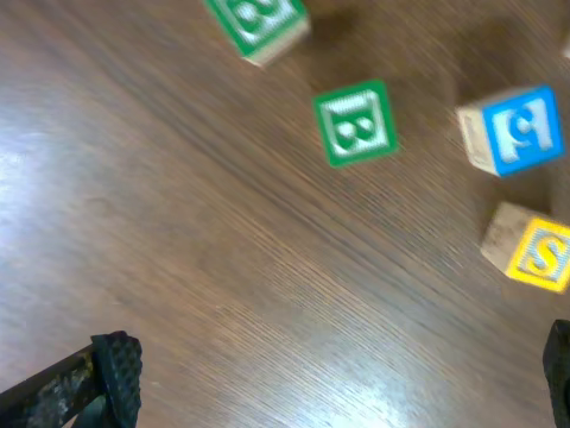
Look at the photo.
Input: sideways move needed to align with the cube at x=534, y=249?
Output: 95 millimeters right
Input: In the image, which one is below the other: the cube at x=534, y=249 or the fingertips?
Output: the fingertips
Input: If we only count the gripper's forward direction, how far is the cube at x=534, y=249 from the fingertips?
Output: 81 millimeters
